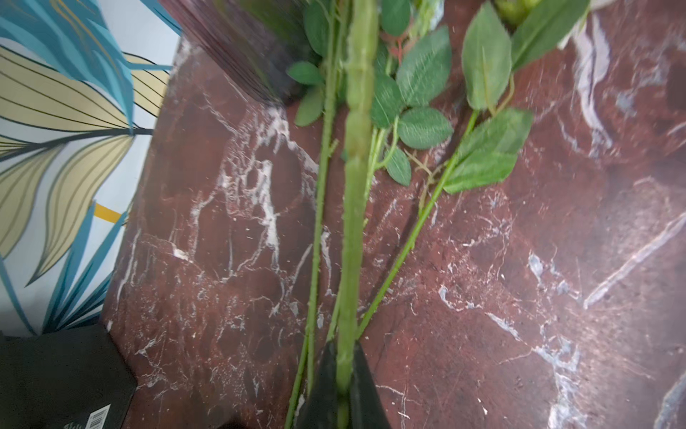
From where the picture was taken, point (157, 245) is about 14 in away.
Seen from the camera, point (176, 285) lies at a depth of 13 in.
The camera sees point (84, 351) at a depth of 14 in.
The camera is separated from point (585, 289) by 6 in.
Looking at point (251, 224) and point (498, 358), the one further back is point (251, 224).
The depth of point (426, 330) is 8 in.
